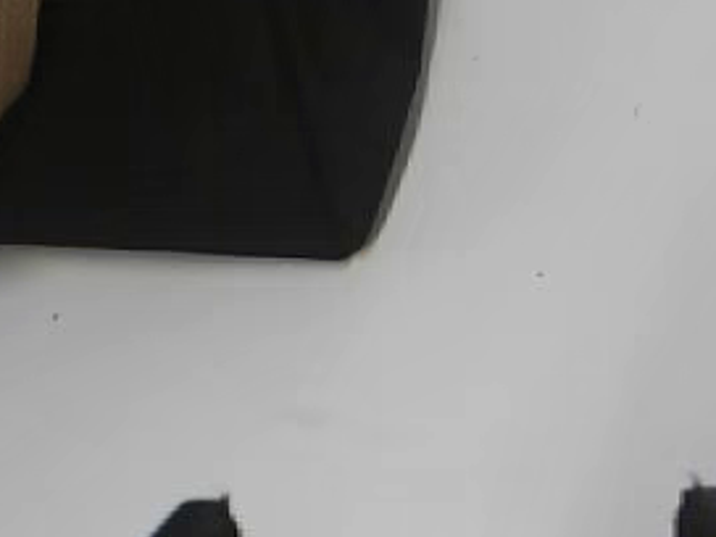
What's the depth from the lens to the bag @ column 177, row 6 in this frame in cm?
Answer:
34cm.
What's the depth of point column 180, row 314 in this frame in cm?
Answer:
42cm.
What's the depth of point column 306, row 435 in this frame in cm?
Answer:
40cm.
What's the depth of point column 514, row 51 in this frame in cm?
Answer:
45cm.
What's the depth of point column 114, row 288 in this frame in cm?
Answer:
43cm.
